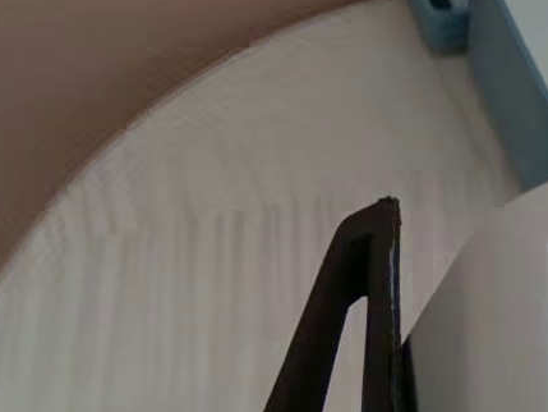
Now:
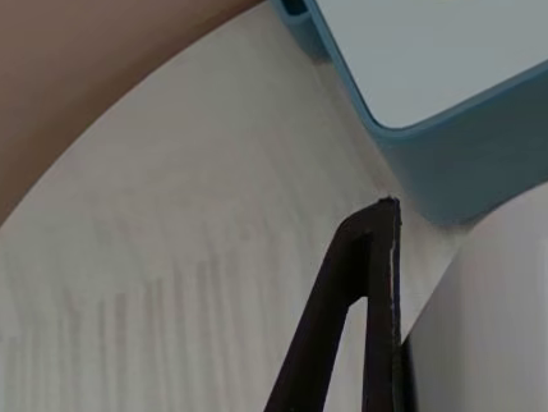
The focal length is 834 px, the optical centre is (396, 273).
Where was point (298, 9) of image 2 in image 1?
[443, 5]
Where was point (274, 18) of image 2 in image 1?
[405, 9]
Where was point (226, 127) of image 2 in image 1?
[347, 91]
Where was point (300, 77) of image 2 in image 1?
[416, 65]
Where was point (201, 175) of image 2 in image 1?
[321, 127]
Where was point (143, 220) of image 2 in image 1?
[264, 153]
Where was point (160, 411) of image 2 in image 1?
[271, 315]
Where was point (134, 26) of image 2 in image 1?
out of view
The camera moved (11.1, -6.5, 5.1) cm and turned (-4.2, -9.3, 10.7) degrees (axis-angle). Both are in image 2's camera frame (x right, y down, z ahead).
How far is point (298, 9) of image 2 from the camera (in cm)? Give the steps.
Same point in image 1: (443, 5)
Lens distortion: small
Without the rotation = (443, 5) rotated by (4.2, 9.3, -10.7) degrees = (524, -87)
Shift in x = 524 − 298 = 226 px
Pixels from centre = 524 − 396 = 128 px
Depth = (focal length × move right − pixels from centre × move ahead) / shift = (834 × 11.1 − 128 × 5.1) / 226 = (9257.4 − 652.8) / 226 = 8604.6 / 226 = 38.1 cm
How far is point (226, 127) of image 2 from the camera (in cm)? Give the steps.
Same point in image 1: (347, 91)
Lens distortion: small
Without the rotation = (347, 91) rotated by (4.2, 9.3, -10.7) degrees = (443, 26)
Shift in x = 443 − 226 = 217 px
Pixels from centre = 443 − 396 = 47 px
Depth = (focal length × move right − pixels from centre × move ahead) / shift = (834 × 11.1 − 47 × 5.1) / 217 = (9257.4 − 239.7) / 217 = 9017.7 / 217 = 41.6 cm
